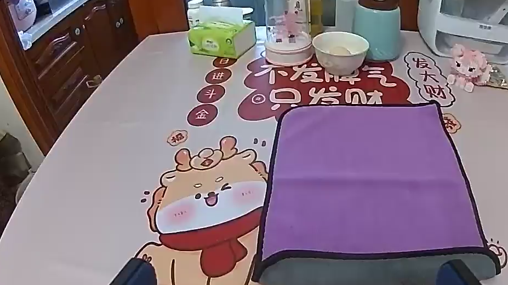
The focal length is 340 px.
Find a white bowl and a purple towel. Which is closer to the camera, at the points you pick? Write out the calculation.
White bowl: at (341, 52), depth ~ 65.8 cm
Purple towel: at (369, 192), depth ~ 44.7 cm
Comparison: 44.7 < 65.8
Closer: purple towel
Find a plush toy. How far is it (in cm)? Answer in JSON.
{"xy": [472, 69], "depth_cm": 60.1}
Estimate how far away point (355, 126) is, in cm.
54.5
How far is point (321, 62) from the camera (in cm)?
64.6
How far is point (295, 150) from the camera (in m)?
0.508
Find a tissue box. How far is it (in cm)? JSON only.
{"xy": [222, 39], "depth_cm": 70.2}
